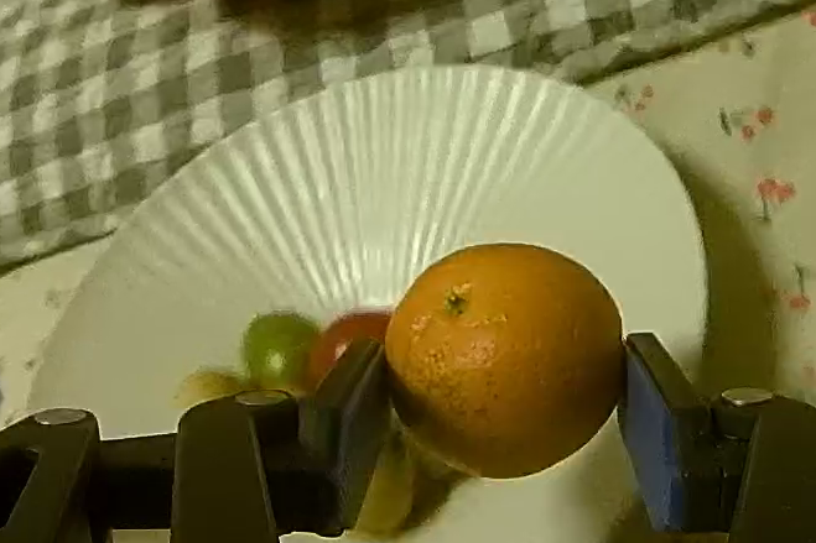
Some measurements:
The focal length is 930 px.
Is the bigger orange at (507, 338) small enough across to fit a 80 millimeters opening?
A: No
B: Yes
B

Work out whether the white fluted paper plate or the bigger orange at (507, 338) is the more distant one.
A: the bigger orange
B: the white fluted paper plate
B

